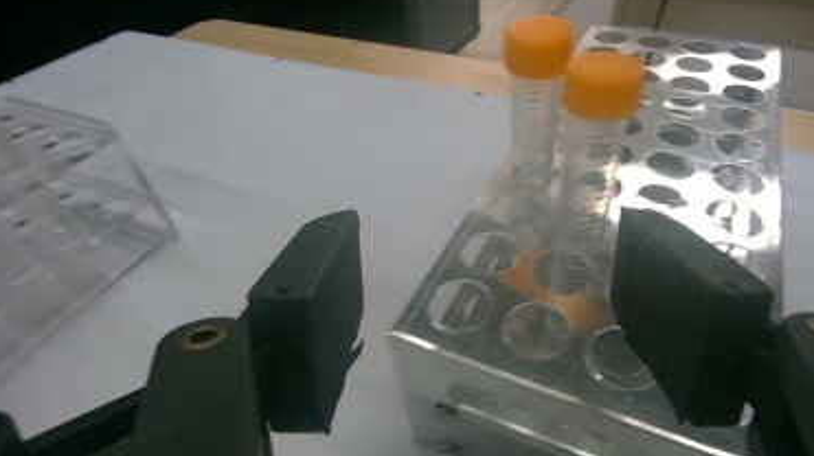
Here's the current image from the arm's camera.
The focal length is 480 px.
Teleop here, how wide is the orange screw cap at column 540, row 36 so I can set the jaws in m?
About 0.02 metres
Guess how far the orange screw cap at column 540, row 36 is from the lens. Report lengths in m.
About 0.14 metres
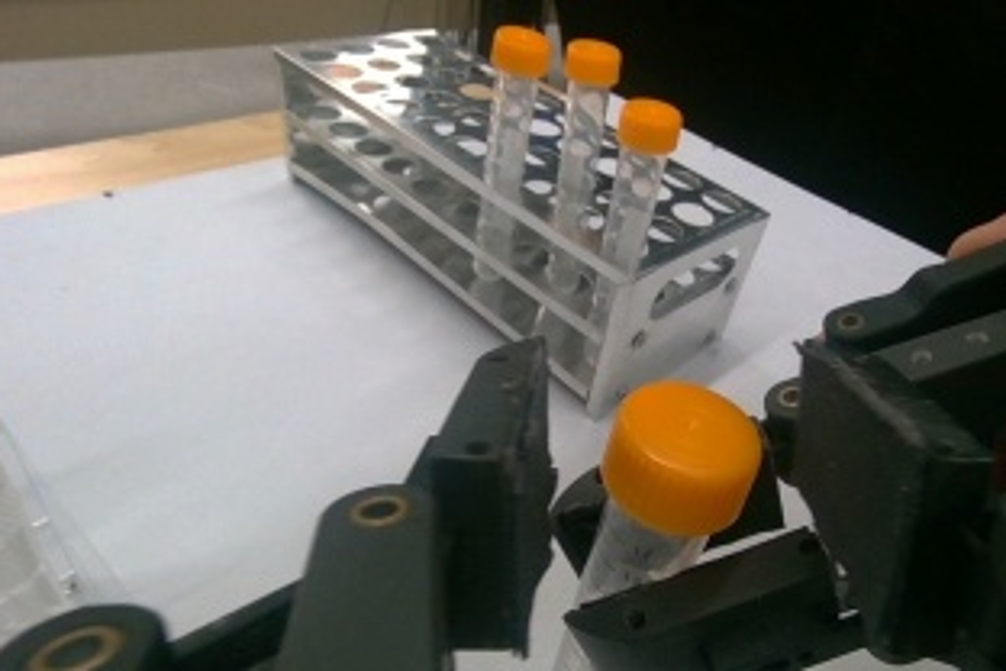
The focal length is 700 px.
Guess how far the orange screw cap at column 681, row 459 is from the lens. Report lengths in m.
About 0.09 metres
